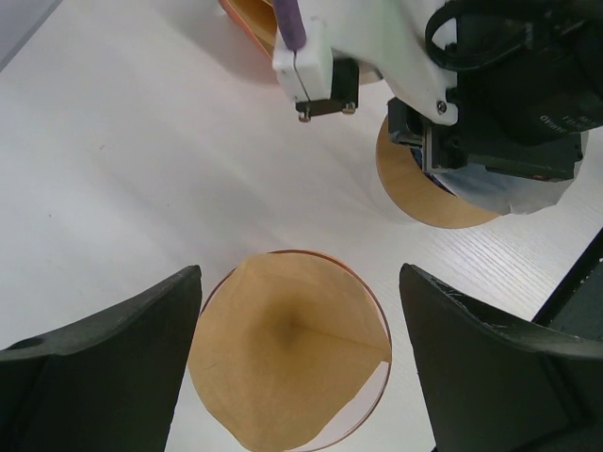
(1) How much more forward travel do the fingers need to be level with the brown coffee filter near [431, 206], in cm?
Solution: 11
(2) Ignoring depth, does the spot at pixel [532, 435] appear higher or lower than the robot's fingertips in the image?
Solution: lower
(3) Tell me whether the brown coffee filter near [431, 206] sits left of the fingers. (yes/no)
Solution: no
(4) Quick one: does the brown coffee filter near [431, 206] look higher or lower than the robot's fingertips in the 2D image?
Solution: higher
